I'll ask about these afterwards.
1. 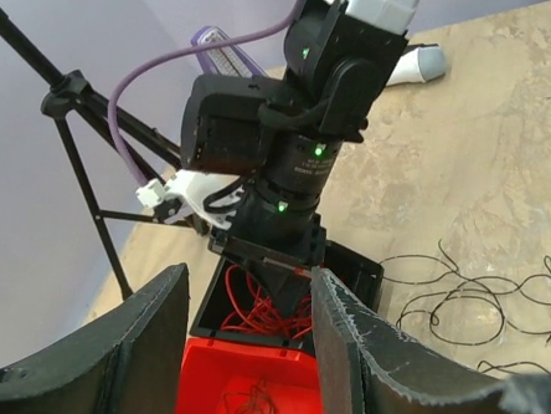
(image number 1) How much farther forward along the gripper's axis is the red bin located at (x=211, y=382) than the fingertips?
0.119 m along the approach axis.
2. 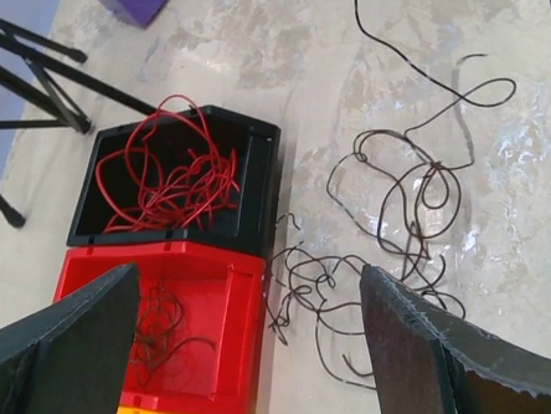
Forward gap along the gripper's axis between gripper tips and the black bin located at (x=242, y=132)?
Roughly 0.245 m.
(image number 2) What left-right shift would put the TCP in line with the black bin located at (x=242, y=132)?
My estimate is 0.018 m to the left.
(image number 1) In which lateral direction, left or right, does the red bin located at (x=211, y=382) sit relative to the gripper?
Left for the red bin located at (x=211, y=382).
